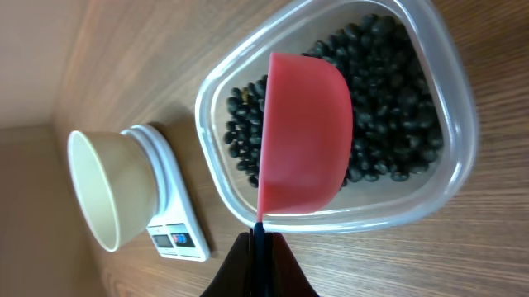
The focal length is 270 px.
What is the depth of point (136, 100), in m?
0.432
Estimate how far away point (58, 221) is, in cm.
92.6
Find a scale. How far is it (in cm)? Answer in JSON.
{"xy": [173, 228], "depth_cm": 39.5}
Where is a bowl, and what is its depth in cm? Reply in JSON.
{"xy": [291, 31], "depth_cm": 14.5}
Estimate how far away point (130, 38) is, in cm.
40.2
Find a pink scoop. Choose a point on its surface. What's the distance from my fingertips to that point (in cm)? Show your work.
Where the fingertips would meet: at (261, 246), depth ≈ 9.5 cm
Pink scoop: at (307, 129), depth ≈ 9.6 cm
Forward = object depth − fingertip depth = 9.6 − 9.5 = 0.1 cm
Right of the fingertips ≈ 1.7 cm
Down from the fingertips ≈ -4.2 cm
Distance = √(forward² + right² + down²) = √(0.1² + 1.7² + (-4.2)²) = 4.5 cm
